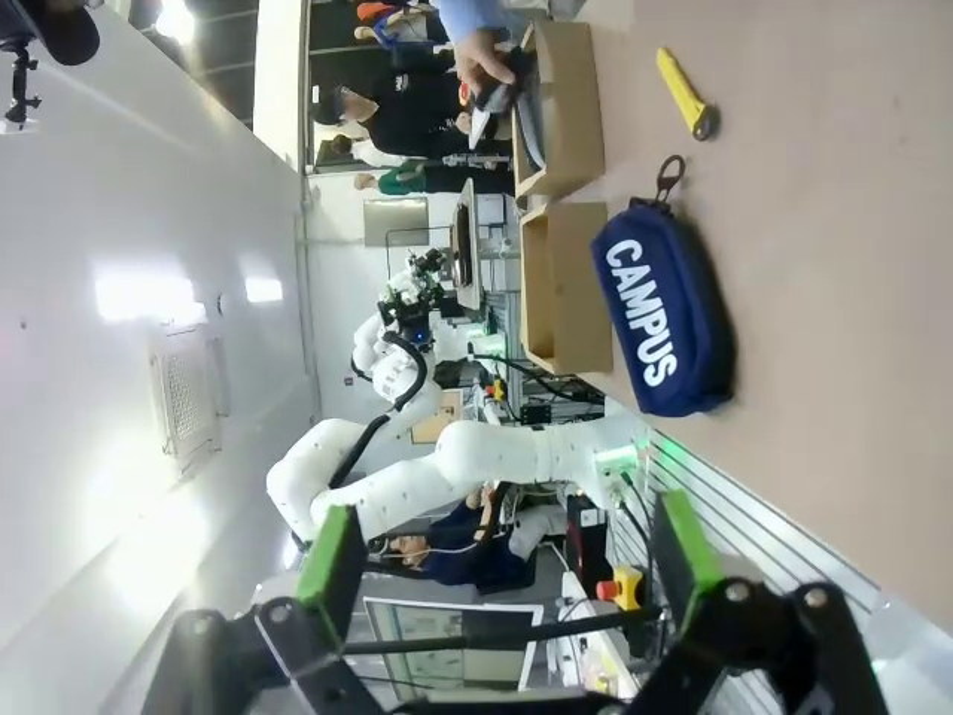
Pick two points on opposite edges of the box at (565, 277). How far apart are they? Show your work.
Physical size ≈ 23.4 cm
Edge pixels: (564, 203), (567, 373)
Size in the image = sqrt((567 - 564)^2 + (373 - 203)^2) = 170 px
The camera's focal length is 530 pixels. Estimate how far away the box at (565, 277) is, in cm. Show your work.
Distance = focal length * physical size / size in the image = 530 * 23.4 / 170 = 73.0 cm
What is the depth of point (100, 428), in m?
1.992
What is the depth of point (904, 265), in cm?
23.0
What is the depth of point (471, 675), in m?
1.092
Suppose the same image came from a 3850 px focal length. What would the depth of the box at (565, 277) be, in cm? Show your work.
Distance = focal length * physical size / size in the image = 3850 * 23.4 / 170 = 529.9 cm
